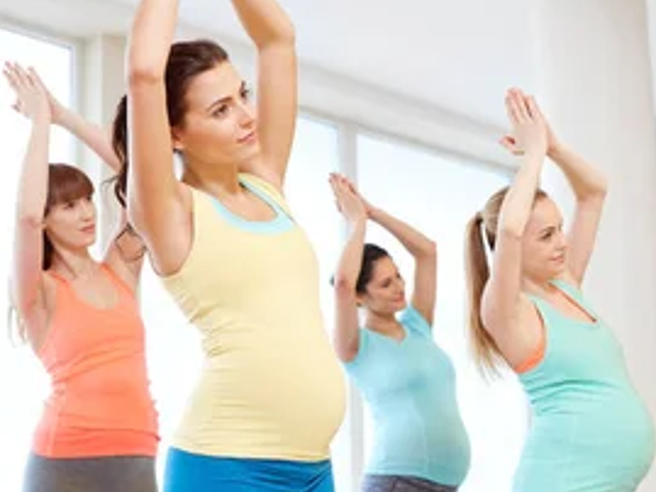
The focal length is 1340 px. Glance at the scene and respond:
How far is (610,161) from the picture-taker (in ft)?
16.0

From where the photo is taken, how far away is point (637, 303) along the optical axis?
4.83 metres

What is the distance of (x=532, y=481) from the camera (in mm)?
2881

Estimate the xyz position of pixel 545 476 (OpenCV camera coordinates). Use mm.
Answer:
(466, 495, 2865)

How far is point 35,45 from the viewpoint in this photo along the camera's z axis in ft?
18.3

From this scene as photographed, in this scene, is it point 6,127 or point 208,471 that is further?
point 6,127

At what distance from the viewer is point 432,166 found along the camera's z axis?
7.50 m

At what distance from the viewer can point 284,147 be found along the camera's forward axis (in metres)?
2.39

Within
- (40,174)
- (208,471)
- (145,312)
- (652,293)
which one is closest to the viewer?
(208,471)

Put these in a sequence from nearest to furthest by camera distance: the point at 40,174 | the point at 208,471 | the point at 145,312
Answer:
1. the point at 208,471
2. the point at 40,174
3. the point at 145,312

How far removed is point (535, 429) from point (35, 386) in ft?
9.39

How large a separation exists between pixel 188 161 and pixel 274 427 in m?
0.49

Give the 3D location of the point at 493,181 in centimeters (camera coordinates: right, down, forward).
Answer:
(97, -38, 788)

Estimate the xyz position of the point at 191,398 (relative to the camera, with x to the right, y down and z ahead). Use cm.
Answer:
(-22, 25, 215)

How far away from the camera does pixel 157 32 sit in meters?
2.01

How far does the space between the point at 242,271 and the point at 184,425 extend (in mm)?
263

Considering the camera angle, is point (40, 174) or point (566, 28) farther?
point (566, 28)

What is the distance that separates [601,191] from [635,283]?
1.67m

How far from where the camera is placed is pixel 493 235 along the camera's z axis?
3.07 meters

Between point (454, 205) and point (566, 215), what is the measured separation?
2.69m

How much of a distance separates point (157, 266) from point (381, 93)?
4.72m

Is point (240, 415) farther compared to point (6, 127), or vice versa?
point (6, 127)

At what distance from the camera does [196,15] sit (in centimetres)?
565
